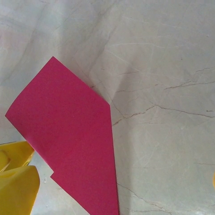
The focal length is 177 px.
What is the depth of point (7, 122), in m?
0.352
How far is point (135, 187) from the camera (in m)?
0.160
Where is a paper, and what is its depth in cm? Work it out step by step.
Position in the image: (71, 135)
Edge pixels: (53, 171), (110, 109)
Span in the image = sqrt((110 - 53)^2 + (171 - 109)^2) = 84 px
Physical span ≈ 9.1 cm
Distance from the camera = focal length * physical span / span in the image = 177 * 9.1 / 84 = 19.2 cm
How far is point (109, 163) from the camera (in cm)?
17.8
